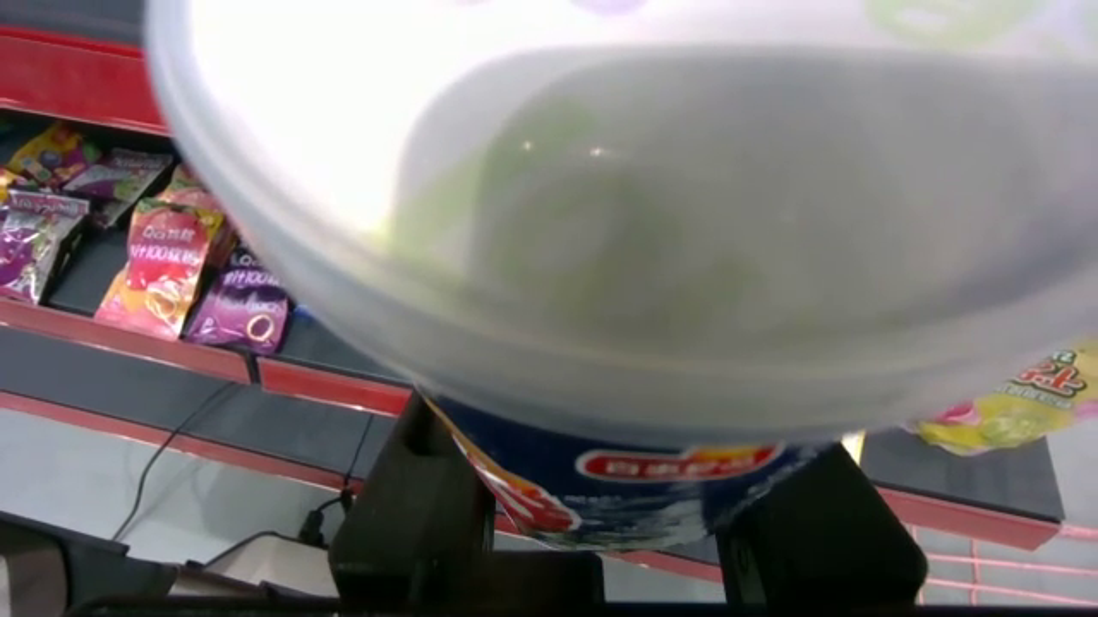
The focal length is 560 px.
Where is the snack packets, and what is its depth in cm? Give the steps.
Pixel: (163, 257)
Opposite edges: (136, 329), (183, 205)
Apparent size = √((183 − 136)² + (329 − 205)²) = 133 px
Actual size ≈ 16.0 cm
Depth = focal length × actual size / apparent size = 560 × 16.0 / 133 = 67.4 cm
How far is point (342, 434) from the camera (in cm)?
100.8
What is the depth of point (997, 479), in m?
0.59
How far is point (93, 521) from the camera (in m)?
1.03
